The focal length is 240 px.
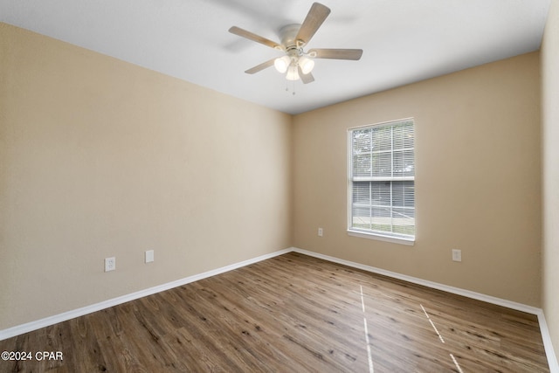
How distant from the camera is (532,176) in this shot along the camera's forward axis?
7.30 feet

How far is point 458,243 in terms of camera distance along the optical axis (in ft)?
8.64

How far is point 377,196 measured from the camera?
3.37 metres

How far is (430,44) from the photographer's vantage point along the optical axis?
7.07 ft

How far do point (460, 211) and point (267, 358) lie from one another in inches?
96.2

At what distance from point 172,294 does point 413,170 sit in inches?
125

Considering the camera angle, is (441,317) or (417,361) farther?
(441,317)

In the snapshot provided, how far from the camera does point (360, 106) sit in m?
3.45

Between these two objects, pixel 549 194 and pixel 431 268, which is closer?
pixel 549 194

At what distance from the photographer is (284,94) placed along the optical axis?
337 cm

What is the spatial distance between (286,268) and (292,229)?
3.33 ft

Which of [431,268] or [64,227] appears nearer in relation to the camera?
[64,227]

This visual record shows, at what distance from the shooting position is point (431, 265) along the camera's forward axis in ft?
9.24

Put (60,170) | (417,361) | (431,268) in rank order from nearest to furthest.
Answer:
(417,361) < (60,170) < (431,268)

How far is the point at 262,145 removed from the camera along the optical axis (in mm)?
3852

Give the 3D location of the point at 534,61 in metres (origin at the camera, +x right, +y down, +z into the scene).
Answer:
(2.36, -1.16, 2.23)

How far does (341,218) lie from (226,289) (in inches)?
75.9

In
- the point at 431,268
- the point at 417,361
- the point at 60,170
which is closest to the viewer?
the point at 417,361

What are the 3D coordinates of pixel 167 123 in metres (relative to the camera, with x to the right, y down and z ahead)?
(-1.30, -0.73, 2.78)

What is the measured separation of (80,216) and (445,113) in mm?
3899

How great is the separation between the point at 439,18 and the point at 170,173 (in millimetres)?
2899

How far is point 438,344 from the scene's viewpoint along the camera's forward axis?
5.91 ft

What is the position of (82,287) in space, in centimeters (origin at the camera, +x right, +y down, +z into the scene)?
(-181, 93, 221)
